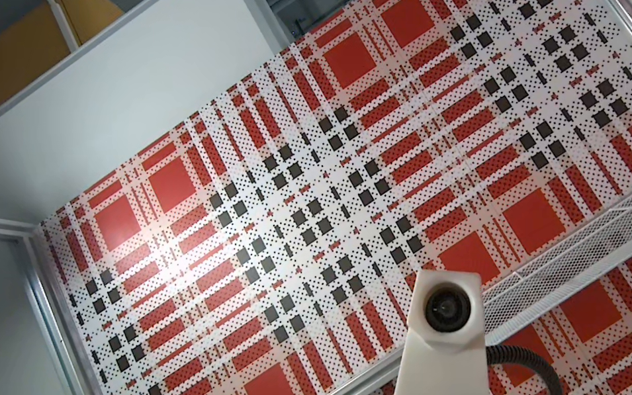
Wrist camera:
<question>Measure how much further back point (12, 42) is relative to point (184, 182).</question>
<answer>About 986 mm</answer>
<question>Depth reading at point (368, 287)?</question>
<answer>About 687 mm</answer>
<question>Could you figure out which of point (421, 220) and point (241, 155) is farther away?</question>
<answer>Point (241, 155)</answer>
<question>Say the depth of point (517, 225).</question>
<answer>About 623 mm</answer>
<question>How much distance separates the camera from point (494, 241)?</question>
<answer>About 631 mm</answer>
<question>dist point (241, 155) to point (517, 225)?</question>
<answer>About 469 mm</answer>
